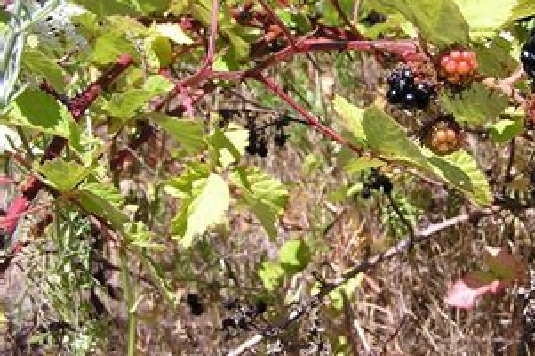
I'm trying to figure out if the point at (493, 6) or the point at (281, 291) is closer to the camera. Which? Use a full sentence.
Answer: Checking the point at (493, 6) against the point at (281, 291), the one with less depth is the point at (493, 6).
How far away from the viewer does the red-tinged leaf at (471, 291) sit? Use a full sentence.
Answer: Seen from the camera, the red-tinged leaf at (471, 291) lies at a depth of 58.8 cm.
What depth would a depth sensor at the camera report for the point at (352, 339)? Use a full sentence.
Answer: The camera's distance to the point at (352, 339) comes out to 61.2 cm.
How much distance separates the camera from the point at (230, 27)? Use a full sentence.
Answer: From the viewpoint of this photo, the point at (230, 27) is 53.9 cm away.
